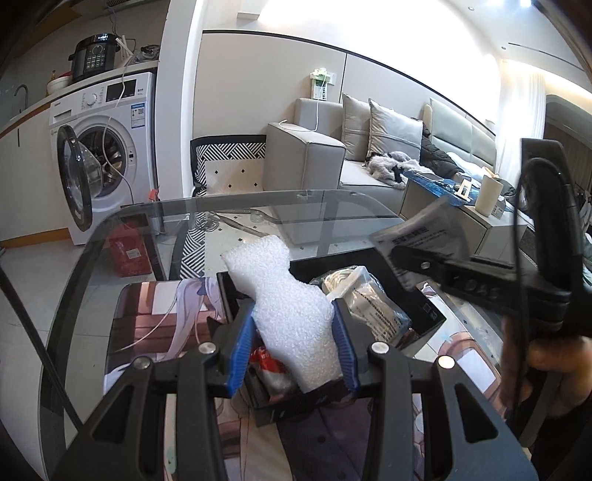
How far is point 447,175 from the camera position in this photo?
1.338 m

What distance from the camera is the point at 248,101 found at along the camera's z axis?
4.229 ft

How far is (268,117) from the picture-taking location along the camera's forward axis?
1.398 metres

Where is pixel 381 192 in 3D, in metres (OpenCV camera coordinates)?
(0.438, -0.273, 1.070)

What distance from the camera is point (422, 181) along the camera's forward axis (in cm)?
76.1

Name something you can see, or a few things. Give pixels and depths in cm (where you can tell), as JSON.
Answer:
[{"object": "grey sofa", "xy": [333, 148], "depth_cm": 86.8}, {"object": "washing machine", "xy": [107, 148]}, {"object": "black box", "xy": [426, 315], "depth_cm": 18.8}]

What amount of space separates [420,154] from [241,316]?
185.2 centimetres

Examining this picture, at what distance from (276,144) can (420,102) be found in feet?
5.018

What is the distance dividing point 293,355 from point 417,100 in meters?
2.320

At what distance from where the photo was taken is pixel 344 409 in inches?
6.44

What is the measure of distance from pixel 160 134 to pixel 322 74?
3.689ft

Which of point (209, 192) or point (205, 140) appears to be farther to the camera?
point (209, 192)

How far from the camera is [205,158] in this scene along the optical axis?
140.2 centimetres

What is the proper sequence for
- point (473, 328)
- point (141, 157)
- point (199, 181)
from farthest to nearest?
point (199, 181) > point (141, 157) > point (473, 328)

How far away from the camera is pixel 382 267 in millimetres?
242

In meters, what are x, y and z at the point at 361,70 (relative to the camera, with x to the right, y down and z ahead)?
(0.522, -1.369, 1.324)

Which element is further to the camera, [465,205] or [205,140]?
[205,140]

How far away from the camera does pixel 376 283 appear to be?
21.4cm
